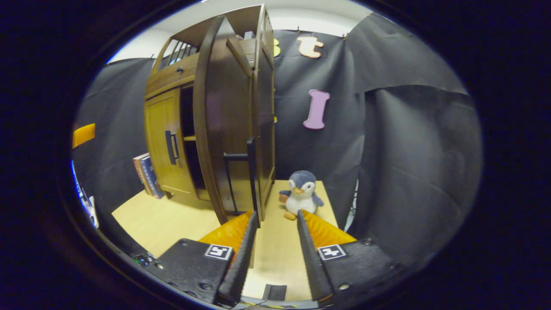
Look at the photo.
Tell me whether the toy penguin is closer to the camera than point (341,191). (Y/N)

Y

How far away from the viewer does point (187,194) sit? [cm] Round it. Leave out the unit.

46

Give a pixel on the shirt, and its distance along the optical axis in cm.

not in the image

